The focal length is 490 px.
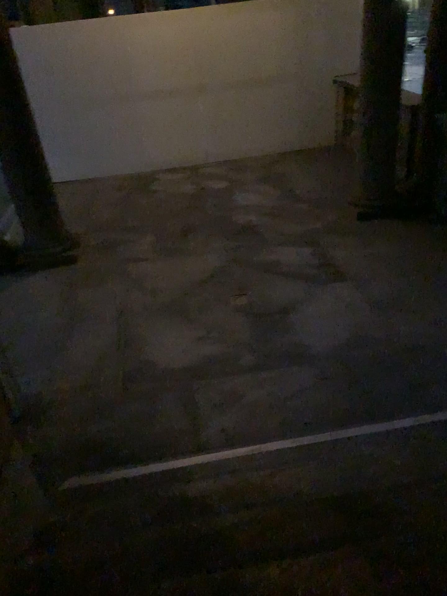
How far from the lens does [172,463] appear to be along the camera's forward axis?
2.47 m

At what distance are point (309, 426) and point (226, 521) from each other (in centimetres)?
107

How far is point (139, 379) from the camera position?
11.2 ft

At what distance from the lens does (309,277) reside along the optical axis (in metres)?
4.40

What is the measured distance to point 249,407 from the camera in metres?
3.08

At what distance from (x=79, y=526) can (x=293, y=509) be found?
0.89m

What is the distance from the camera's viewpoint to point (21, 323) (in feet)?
13.6

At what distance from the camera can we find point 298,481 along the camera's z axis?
219cm

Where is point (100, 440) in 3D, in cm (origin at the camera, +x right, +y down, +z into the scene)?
(-73, 89, 295)

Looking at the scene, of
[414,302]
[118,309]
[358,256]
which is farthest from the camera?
[358,256]

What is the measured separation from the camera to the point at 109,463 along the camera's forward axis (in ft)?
8.89

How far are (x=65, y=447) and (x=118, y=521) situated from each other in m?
0.97

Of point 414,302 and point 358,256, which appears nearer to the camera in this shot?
point 414,302

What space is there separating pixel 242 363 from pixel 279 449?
99 cm

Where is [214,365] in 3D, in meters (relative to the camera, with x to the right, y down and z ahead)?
(-0.06, 0.52, 3.47)

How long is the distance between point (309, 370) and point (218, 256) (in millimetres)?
1934

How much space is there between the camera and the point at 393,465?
7.21ft

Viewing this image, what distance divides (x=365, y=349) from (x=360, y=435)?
3.33 feet

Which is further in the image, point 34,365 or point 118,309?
point 118,309

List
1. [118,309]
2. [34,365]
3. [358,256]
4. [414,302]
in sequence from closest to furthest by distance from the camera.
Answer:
[34,365], [414,302], [118,309], [358,256]

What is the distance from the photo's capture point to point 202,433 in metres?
2.92

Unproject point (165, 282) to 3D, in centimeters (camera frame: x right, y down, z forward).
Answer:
(-53, -9, 458)
